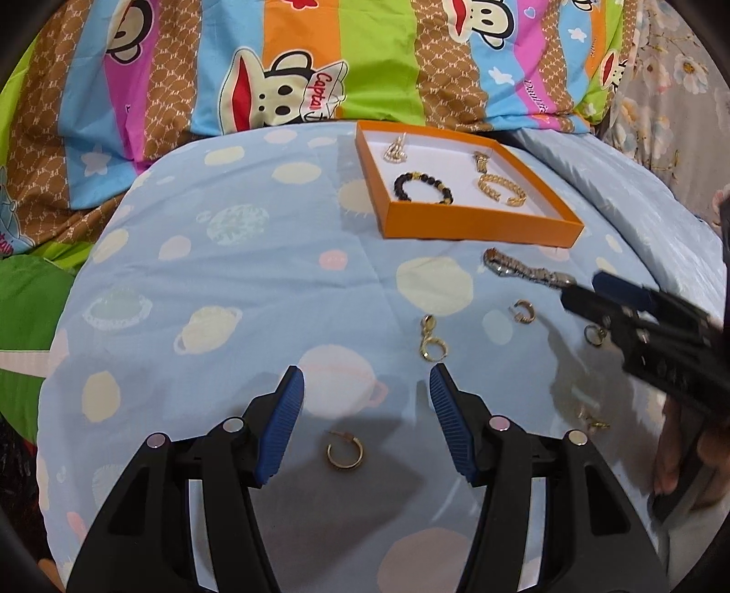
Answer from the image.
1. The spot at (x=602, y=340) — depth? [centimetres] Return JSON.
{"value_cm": 16.3}
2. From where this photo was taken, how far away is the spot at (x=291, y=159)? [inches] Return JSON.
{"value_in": 10.9}
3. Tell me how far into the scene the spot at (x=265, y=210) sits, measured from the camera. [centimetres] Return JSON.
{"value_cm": 21.5}
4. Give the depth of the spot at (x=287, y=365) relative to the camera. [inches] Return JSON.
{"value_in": 5.5}
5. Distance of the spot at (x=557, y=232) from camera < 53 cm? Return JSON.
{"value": true}
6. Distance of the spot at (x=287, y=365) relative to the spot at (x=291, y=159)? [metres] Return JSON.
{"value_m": 0.236}
